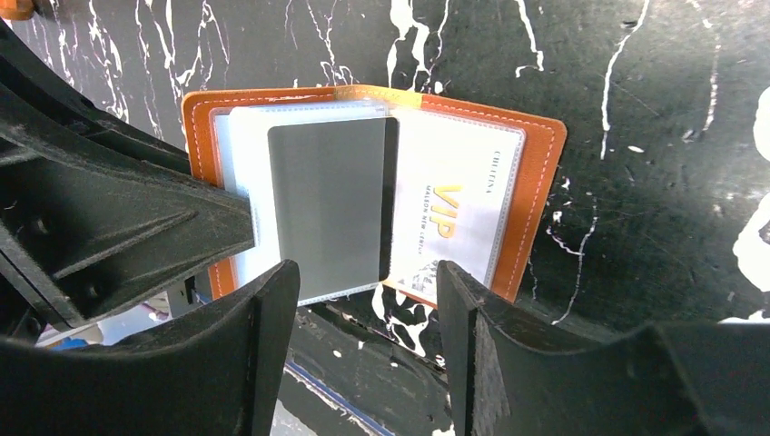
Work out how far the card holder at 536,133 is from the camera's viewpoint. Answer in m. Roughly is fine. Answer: 0.15 metres.
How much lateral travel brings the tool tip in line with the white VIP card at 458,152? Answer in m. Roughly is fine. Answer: 0.04 metres to the right.
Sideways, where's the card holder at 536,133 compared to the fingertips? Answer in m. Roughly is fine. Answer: 0.07 metres to the right.
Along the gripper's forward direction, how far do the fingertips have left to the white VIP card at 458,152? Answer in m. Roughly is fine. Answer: 0.04 metres.
